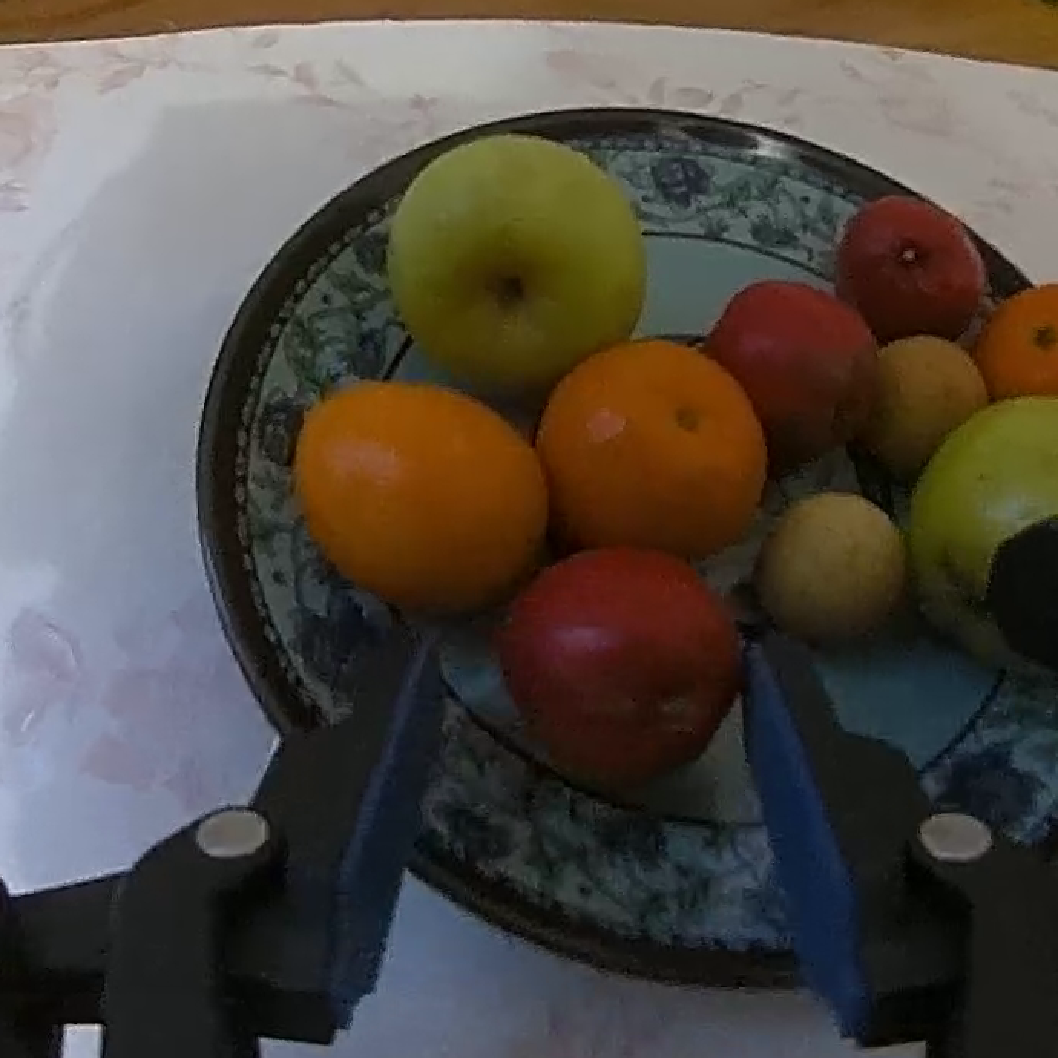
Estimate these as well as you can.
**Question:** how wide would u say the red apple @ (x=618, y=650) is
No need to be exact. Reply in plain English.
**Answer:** Something like 3 cm.

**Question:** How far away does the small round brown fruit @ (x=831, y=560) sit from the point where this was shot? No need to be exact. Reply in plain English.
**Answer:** About 14 cm from the camera.

